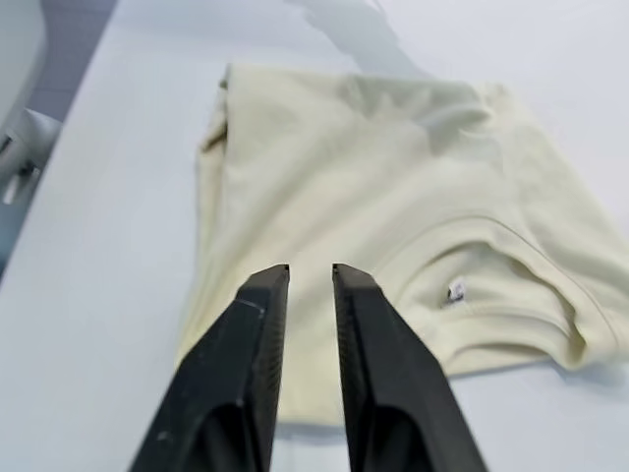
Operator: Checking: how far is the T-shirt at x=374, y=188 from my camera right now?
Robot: Looks like 20.1 cm.
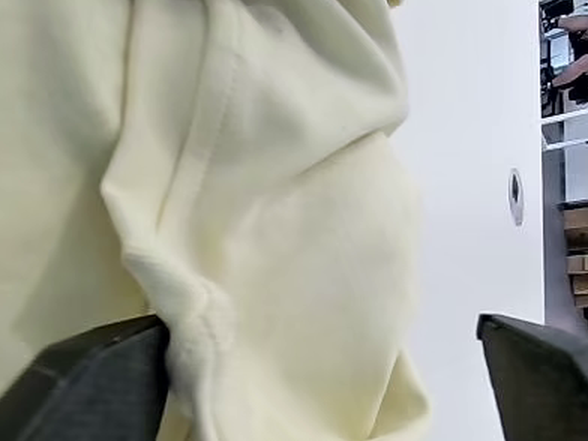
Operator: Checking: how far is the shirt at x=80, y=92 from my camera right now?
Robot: Looks like 10.7 cm.
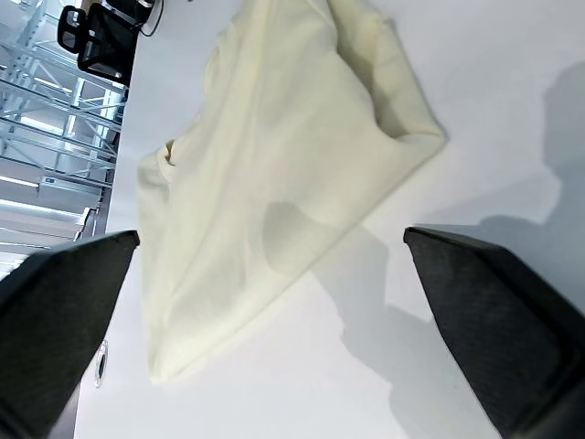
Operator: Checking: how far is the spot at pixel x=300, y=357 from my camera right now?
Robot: Looks like 13.6 cm.
